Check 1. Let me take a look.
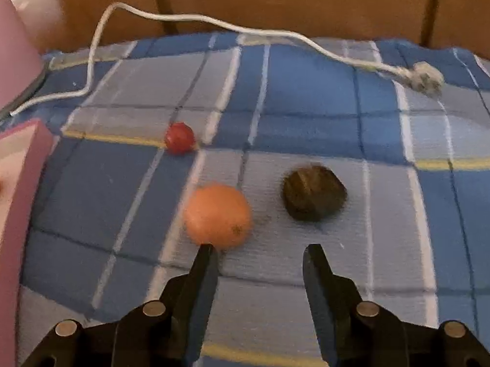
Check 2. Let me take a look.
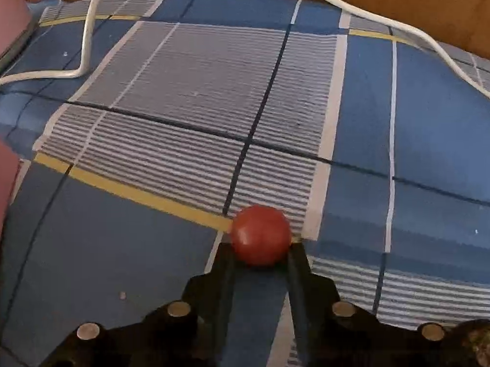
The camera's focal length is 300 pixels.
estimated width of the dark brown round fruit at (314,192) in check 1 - 0.04 m
